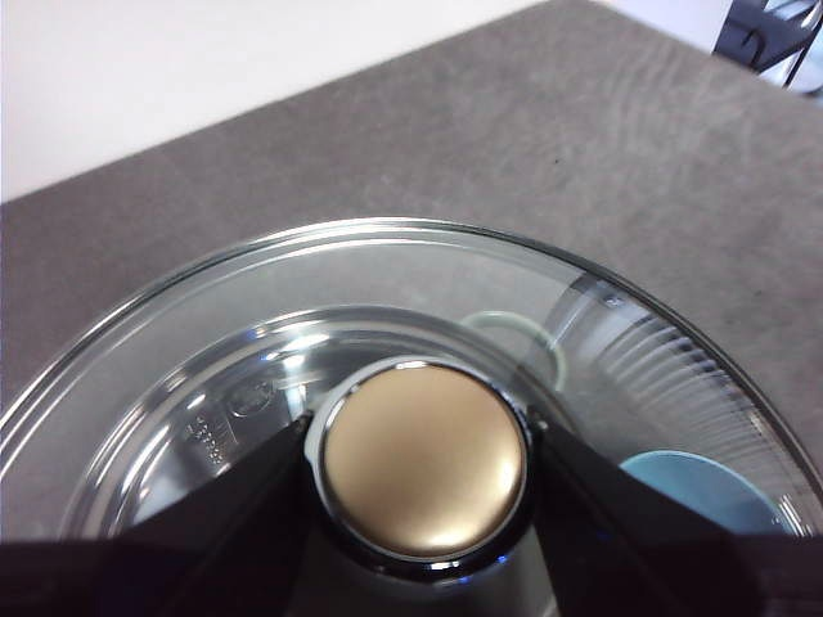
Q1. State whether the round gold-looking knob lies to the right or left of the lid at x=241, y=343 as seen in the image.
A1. right

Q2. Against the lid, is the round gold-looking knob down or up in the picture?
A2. down

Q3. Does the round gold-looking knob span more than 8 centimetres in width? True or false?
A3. false

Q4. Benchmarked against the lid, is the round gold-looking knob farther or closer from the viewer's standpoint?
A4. closer

